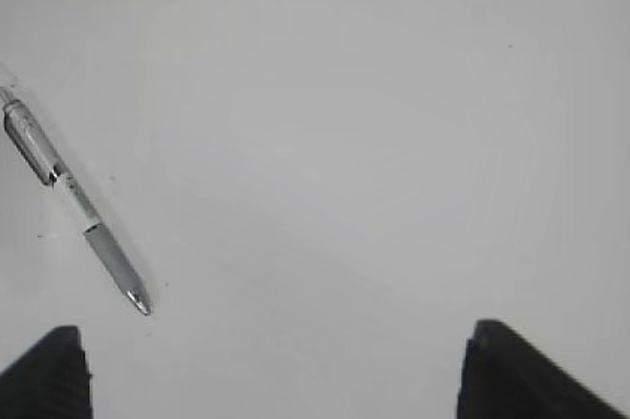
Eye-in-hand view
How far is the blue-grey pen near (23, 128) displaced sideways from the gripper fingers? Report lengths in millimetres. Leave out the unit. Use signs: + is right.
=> -131
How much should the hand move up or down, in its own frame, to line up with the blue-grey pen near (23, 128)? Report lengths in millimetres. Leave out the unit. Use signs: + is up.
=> -62
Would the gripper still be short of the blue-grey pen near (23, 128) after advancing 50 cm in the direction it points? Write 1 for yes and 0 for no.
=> 0
